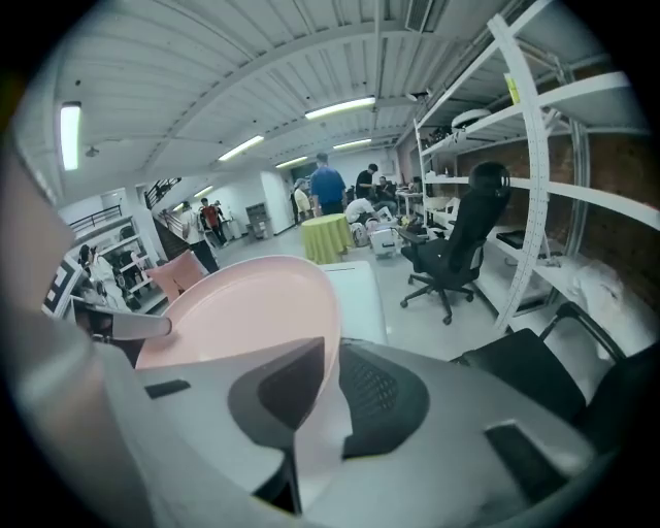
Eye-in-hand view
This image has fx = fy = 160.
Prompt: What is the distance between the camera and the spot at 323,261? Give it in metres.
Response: approximately 1.991 m

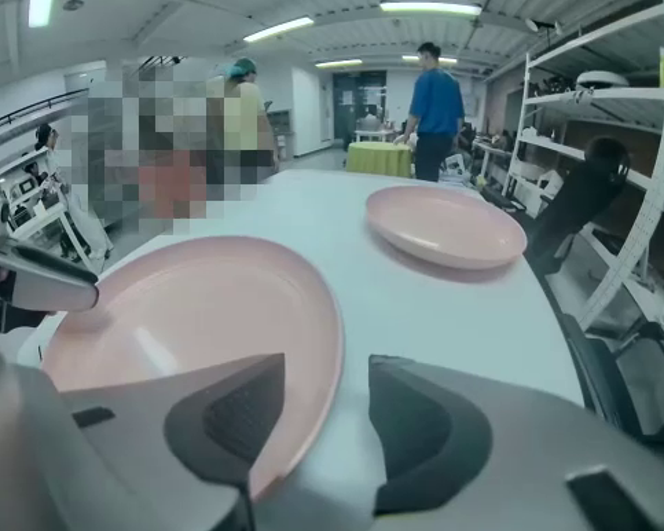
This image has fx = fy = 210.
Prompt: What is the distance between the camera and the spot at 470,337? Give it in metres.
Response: approximately 0.169 m

